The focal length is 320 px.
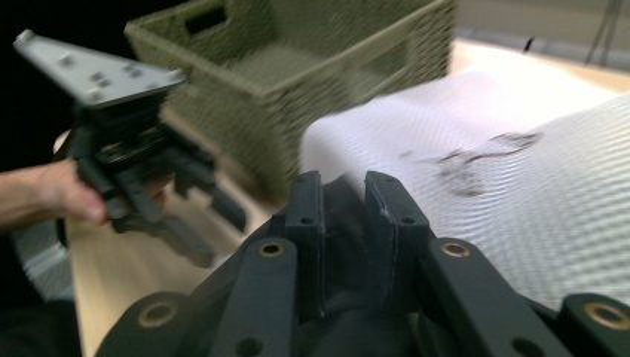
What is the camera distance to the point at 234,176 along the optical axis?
36.3 centimetres

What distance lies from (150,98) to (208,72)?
8.8cm

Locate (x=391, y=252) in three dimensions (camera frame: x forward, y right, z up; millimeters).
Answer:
(77, 19, -18)

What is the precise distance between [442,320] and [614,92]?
44.3cm

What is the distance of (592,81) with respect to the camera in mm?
380

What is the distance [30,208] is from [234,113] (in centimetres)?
19.8

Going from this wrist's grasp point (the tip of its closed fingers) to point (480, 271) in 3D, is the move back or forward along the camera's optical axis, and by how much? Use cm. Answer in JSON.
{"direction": "back", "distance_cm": 5.0}

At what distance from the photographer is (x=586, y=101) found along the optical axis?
0.350 meters

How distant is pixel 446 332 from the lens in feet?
0.198

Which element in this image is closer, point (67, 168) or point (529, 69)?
point (67, 168)

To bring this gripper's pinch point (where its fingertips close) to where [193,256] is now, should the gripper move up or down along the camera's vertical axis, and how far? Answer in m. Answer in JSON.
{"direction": "down", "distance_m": 0.047}

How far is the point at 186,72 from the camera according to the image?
351mm

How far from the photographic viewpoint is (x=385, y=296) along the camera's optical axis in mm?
81

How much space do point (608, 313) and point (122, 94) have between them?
23.4 centimetres

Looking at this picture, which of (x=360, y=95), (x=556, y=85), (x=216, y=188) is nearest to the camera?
(x=216, y=188)

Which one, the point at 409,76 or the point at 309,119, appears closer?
the point at 309,119

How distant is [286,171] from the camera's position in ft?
0.949

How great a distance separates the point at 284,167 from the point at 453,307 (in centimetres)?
23.7

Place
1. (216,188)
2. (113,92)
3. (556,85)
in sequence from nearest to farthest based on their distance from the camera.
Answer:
(113,92), (216,188), (556,85)

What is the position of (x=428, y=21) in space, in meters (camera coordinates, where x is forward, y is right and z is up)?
(0.327, 0.116, 0.159)

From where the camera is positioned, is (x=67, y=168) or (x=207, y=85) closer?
(x=67, y=168)

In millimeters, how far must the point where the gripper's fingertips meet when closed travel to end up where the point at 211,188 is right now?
151

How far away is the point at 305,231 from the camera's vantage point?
3.00 inches

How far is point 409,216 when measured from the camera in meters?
0.079

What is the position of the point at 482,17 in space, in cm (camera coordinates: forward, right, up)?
(143.7, 75.2, 72.0)

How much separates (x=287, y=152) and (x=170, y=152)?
9.4 centimetres

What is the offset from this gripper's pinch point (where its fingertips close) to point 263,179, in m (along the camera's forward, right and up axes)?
(0.214, -0.060, 0.005)
